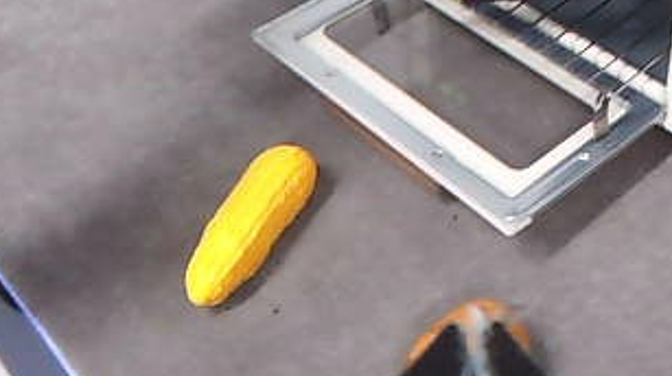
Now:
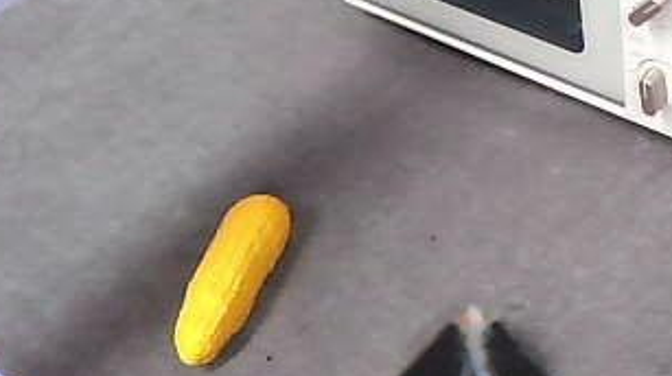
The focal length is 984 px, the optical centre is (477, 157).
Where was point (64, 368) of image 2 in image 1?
[71, 287]
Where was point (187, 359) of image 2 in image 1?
[195, 298]
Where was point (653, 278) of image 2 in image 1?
[669, 293]
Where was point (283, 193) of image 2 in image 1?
[313, 148]
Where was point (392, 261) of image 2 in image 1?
[411, 233]
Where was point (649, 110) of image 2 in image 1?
out of view
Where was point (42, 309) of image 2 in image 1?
[57, 225]
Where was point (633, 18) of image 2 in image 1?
out of view
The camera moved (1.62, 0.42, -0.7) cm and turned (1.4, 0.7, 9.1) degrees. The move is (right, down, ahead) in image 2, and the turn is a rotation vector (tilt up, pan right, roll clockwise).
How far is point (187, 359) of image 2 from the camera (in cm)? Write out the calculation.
Match in image 1: (195, 298)
Lens distortion: small
Without the rotation = (195, 298) rotated by (-1.4, -0.7, -9.1) degrees = (209, 367)
Parallax in x = 209 - 187 = 22 px
Pixels from centre = 209 - 477 = -268 px
Depth = (focal length · move right - pixels from centre · move ahead) / parallax = (984 · 1.62 - (-268) · (-0.7)) / 22 = (1594.08 - 187.6) / 22 = 1406.48 / 22 = 63.9 cm
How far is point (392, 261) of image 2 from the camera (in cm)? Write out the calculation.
Match in image 1: (411, 233)
Lens distortion: small
Without the rotation = (411, 233) rotated by (-1.4, -0.7, -9.1) degrees = (414, 268)
Parallax in x = 414 - 392 = 22 px
Pixels from centre = 414 - 477 = -63 px
Depth = (focal length · move right - pixels from centre · move ahead) / parallax = (984 · 1.62 - (-63) · (-0.7)) / 22 = (1594.08 - 44.1) / 22 = 1549.98 / 22 = 70.5 cm
